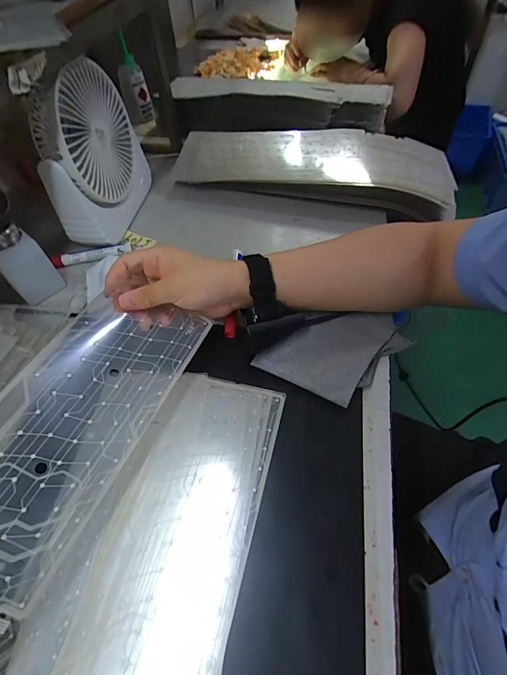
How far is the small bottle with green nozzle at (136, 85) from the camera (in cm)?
72.0
